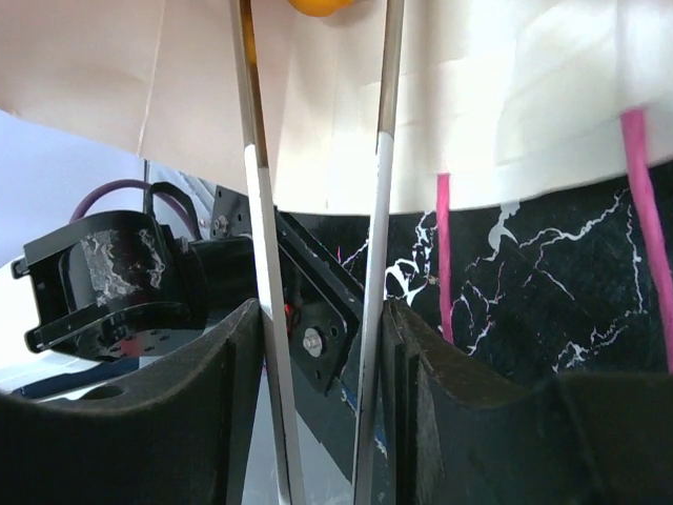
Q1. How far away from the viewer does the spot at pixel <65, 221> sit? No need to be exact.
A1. The spot at pixel <65, 221> has a depth from the camera of 57 cm.

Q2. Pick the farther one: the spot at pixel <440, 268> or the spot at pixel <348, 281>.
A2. Of the spot at pixel <440, 268> and the spot at pixel <348, 281>, the more distant from the viewpoint is the spot at pixel <348, 281>.

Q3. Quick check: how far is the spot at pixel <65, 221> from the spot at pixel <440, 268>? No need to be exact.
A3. As the crow flies, the spot at pixel <65, 221> to the spot at pixel <440, 268> is 52 cm.

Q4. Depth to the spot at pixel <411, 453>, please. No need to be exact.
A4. The spot at pixel <411, 453> lies at roughly 10 cm from the camera.

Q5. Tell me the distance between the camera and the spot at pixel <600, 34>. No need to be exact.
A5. The depth of the spot at pixel <600, 34> is 15 cm.

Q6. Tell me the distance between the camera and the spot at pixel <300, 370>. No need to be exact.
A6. The camera is separated from the spot at pixel <300, 370> by 34 cm.

